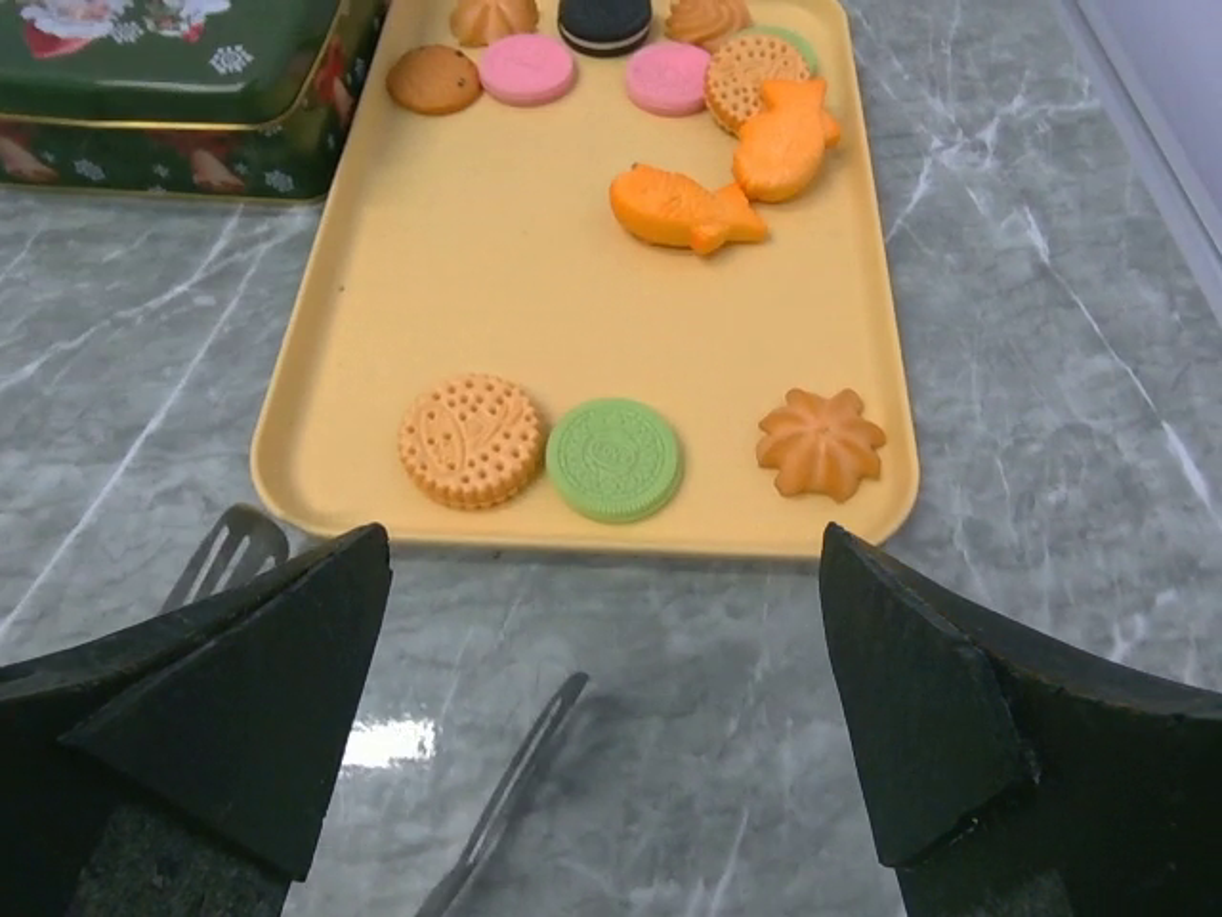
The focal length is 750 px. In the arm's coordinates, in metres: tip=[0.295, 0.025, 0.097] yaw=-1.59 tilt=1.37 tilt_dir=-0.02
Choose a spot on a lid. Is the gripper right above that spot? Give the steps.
Lid: at (163, 62)
Going straight down, the gripper lands at: (616, 659)
Gap right in the image ~ -0.165 m
Gap up in the image ~ 0.199 m
Image right, in the arm's axes = (cos(yaw), sin(yaw)) = (cos(-1.59), sin(-1.59)) = (-0.019, -1.000)
Image up, in the arm's axes = (-sin(yaw), cos(yaw)) = (1.000, -0.019)
Move = gap right * image right + gap up * image up = -0.165 * (-0.019, -1.000) + 0.199 * (1.000, -0.019) = (0.202, 0.161) m
New position = tip + move = (0.295, 0.025) + (0.202, 0.161) = (0.497, 0.186) m
Distance to move = sqrt(0.202**2 + 0.161**2) = 0.258 m
Lined up (within 0.02 m)? 0.258 >= 0.02, so no
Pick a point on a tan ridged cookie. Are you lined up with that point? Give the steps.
Tan ridged cookie: at (472, 438)
Going straight down, the gripper lands at: (616, 659)
Gap right in the image ~ -0.047 m
Gap up in the image ~ 0.069 m
Image right, in the arm's axes = (cos(yaw), sin(yaw)) = (cos(-1.59), sin(-1.59)) = (-0.019, -1.000)
Image up, in the arm's axes = (-sin(yaw), cos(yaw)) = (1.000, -0.019)
Move = gap right * image right + gap up * image up = -0.047 * (-0.019, -1.000) + 0.069 * (1.000, -0.019) = (0.070, 0.046) m
New position = tip + move = (0.295, 0.025) + (0.070, 0.046) = (0.365, 0.071) m
Distance to move = sqrt(0.070**2 + 0.046**2) = 0.084 m
Lined up (within 0.02 m)? 0.084 >= 0.02, so no
